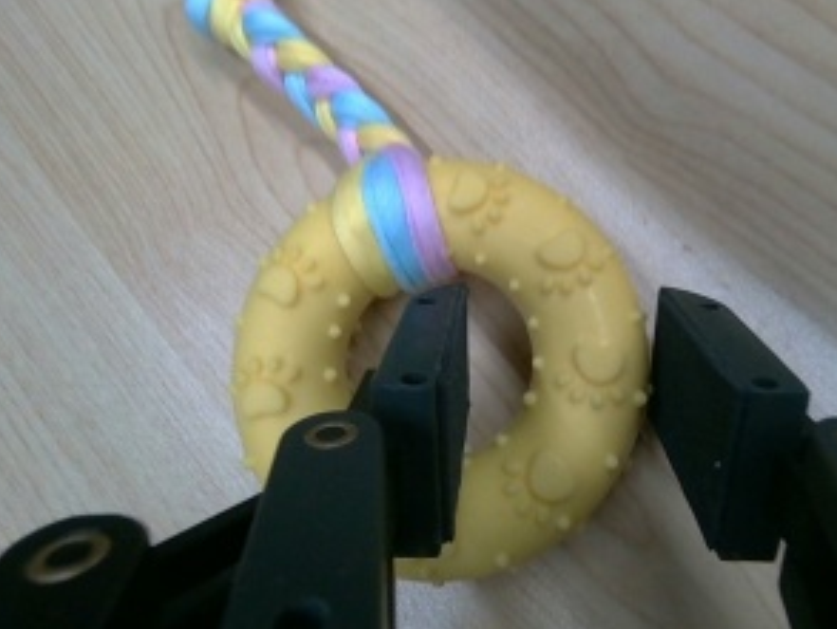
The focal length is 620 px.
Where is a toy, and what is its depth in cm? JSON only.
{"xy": [414, 223], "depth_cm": 9.3}
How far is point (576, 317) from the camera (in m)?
0.089
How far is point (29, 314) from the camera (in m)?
0.127
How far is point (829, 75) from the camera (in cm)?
12.2
